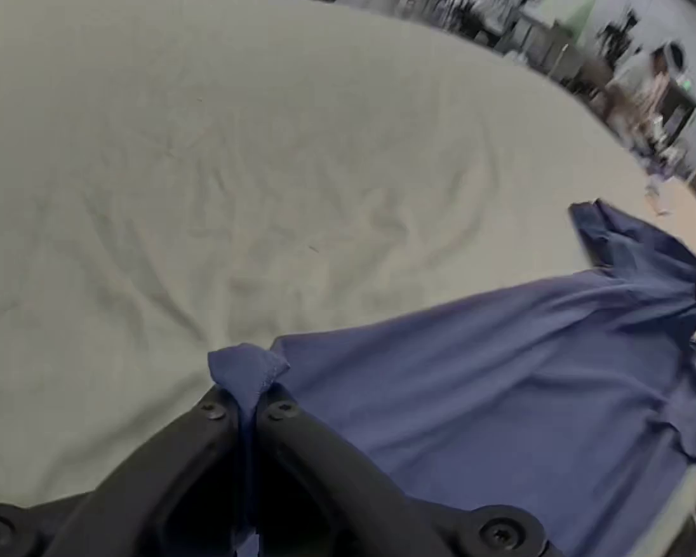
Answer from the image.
Input: How far does the camera sit from pixel (x=338, y=174)?
A) 16 cm
B) 29 cm
Output: B) 29 cm
Input: what is distance of pixel (x=206, y=354) to the camera
A) 2 cm
B) 4 cm
C) 17 cm
D) 8 cm
Output: C) 17 cm
Input: If you stretched a string from pixel (x=122, y=299) straight to pixel (x=121, y=384), how long would it be?
A) 3 cm
B) 9 cm
C) 5 cm
D) 16 cm
Output: C) 5 cm
Input: Can you tell how far pixel (x=7, y=343) is from the camera?
A) 18 cm
B) 9 cm
C) 12 cm
D) 6 cm
Output: C) 12 cm
Input: Depth to pixel (x=468, y=93), please.
A) 27 cm
B) 56 cm
C) 39 cm
D) 19 cm
Output: B) 56 cm
